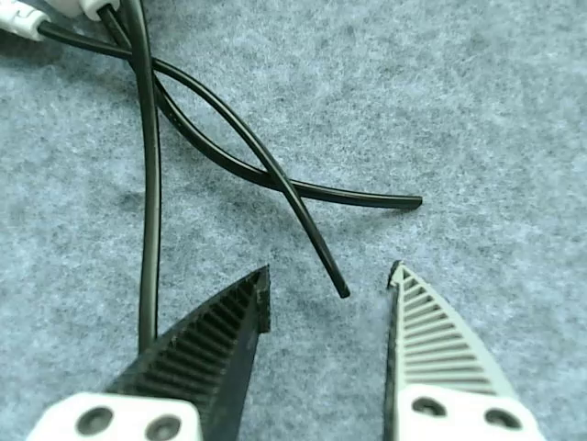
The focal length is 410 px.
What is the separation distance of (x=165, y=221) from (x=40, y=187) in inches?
1.63

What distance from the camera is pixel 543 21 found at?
12.9 cm

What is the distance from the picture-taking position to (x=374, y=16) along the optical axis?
0.425 ft

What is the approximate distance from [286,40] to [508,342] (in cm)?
11.5

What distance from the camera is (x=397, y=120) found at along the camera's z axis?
13.0cm

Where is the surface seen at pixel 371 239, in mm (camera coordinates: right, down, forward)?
(24, 6, 129)

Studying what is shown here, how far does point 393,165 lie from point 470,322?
0.053m

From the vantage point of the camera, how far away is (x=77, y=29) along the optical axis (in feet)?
0.448

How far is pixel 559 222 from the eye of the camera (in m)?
0.128

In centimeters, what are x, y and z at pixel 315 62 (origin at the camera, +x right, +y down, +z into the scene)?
(0.7, -4.9, 12.9)

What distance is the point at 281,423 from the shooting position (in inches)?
4.98

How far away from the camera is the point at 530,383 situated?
126 mm

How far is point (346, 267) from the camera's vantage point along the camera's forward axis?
12.8cm

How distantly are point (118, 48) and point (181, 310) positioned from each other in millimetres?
83

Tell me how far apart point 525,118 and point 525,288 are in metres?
0.052

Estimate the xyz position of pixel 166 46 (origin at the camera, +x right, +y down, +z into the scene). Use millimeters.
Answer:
(-40, -54, 130)

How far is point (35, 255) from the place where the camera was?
0.131m

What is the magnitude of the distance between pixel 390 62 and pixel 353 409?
0.107 meters
